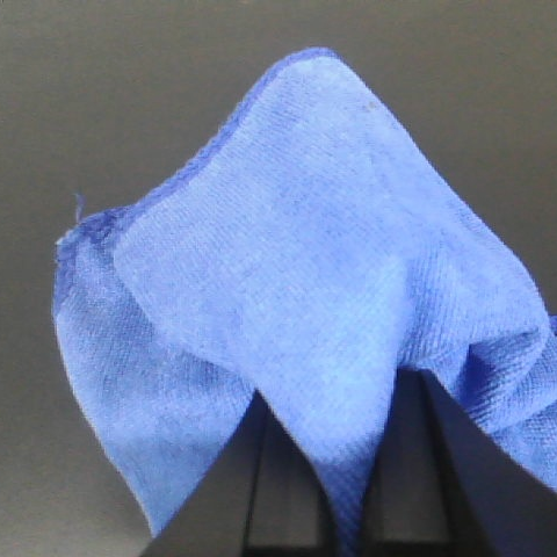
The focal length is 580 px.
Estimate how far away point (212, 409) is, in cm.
15.8
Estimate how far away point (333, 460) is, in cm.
8.3
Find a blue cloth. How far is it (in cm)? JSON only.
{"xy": [306, 261], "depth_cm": 11.3}
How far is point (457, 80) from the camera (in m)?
0.204
